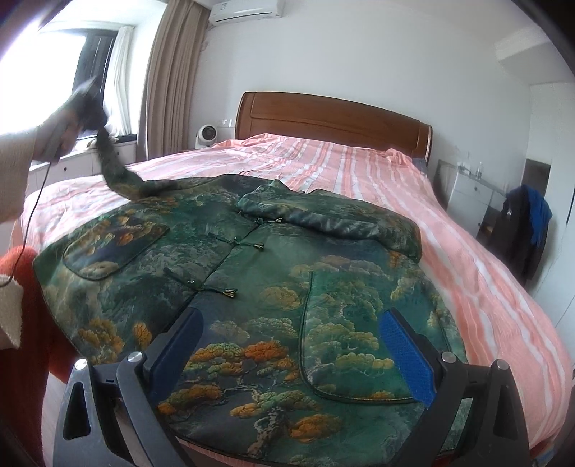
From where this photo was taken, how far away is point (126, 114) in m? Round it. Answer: 1.7 meters.
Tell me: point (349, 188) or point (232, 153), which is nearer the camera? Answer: Point (349, 188).
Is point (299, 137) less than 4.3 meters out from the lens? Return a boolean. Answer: True
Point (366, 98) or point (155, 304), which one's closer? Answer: Point (155, 304).
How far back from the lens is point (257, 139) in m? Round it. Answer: 1.9 meters.
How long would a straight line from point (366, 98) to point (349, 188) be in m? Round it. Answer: 1.6 meters.
